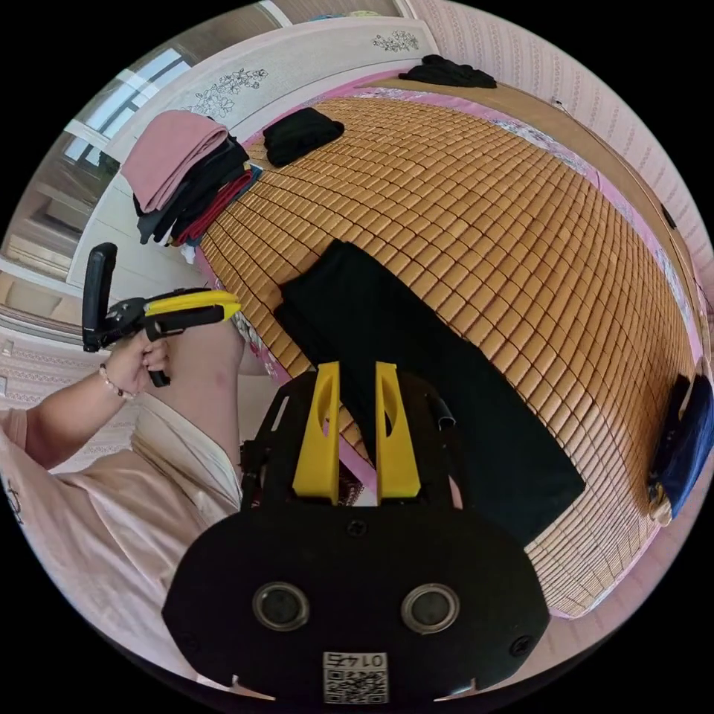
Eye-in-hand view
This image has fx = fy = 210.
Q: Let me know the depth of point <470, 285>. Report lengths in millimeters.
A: 216 millimeters.
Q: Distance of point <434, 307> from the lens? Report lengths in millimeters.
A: Estimated at 224 millimeters.
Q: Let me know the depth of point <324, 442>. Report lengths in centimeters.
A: Depth: 7.2 centimeters.
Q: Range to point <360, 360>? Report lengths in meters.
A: Depth: 0.231 meters.
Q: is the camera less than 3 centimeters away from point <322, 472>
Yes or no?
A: No
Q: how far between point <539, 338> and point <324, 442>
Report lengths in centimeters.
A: About 26.0 centimeters.
